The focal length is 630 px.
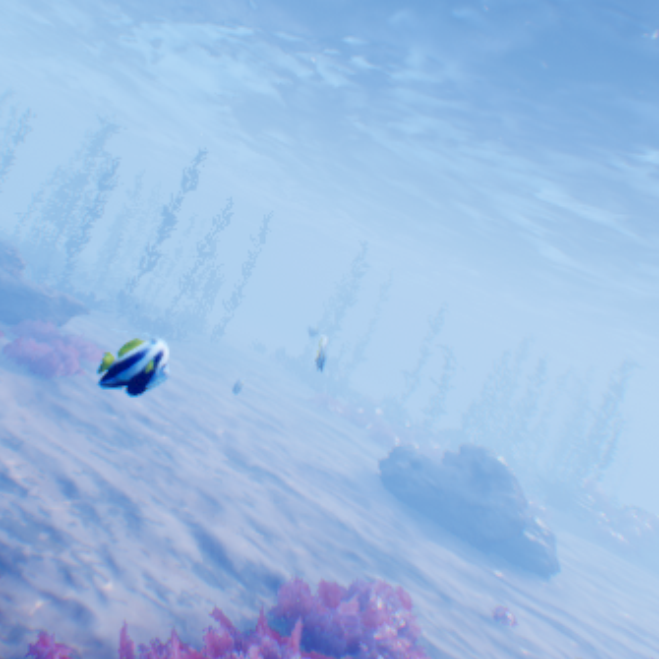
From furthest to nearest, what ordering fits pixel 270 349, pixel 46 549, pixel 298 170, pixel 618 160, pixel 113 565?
1. pixel 270 349
2. pixel 298 170
3. pixel 618 160
4. pixel 113 565
5. pixel 46 549

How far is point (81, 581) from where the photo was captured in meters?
6.90

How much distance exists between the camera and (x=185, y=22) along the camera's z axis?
24693 millimetres

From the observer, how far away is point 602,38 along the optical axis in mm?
15547

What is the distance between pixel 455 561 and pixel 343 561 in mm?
4624

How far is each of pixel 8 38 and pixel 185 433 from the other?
134 feet

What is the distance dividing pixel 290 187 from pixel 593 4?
39.9 meters

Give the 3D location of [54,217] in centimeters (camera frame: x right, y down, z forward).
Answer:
(-1357, -550, 2894)

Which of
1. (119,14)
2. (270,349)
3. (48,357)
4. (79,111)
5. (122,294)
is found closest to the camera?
(48,357)

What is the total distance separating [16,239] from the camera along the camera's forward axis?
3067cm

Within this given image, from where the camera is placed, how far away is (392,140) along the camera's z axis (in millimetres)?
29592

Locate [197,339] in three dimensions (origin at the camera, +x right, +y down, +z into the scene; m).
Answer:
(-6.91, 0.36, 32.27)

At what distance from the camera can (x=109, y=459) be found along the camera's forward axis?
10.5 meters

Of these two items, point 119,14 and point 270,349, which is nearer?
point 119,14

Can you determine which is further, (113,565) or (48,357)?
(48,357)

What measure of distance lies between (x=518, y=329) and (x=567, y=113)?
64.6 m

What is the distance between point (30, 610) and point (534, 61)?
58.4 ft

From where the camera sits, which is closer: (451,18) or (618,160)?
(451,18)

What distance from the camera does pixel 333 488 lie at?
53.3 ft

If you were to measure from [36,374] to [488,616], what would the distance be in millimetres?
9817

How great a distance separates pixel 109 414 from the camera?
1285cm

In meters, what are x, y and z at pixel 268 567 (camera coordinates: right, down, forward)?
(-0.97, 3.36, 9.80)

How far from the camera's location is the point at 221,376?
24.4 metres
